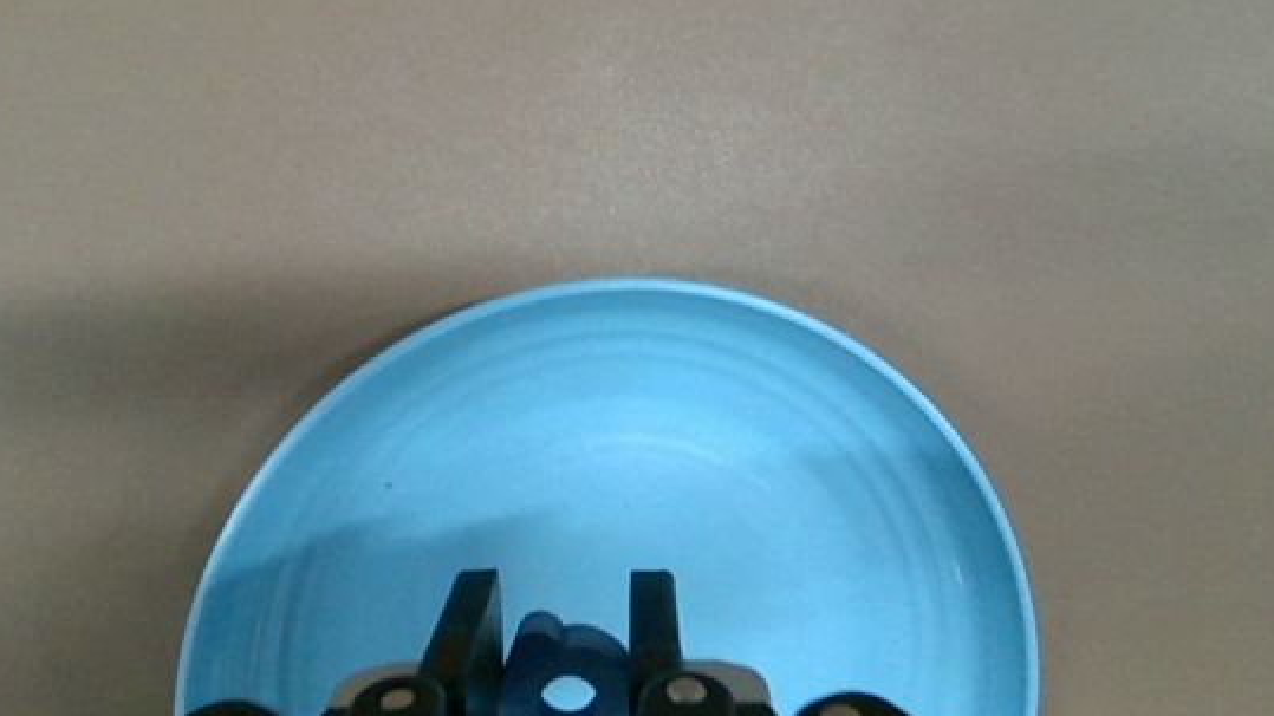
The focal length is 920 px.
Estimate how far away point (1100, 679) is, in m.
0.247
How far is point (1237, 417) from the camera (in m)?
0.250
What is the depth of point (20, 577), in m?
0.210
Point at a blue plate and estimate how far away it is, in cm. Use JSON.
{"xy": [563, 435], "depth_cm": 22.0}
